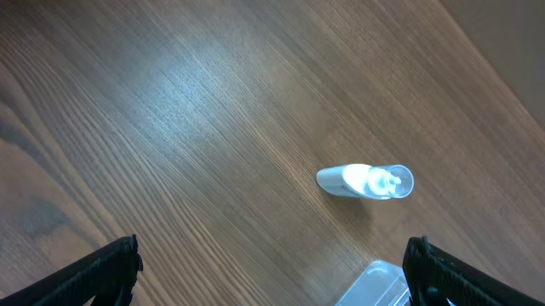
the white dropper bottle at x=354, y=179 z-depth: 28.2 cm
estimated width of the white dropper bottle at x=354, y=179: 3.3 cm
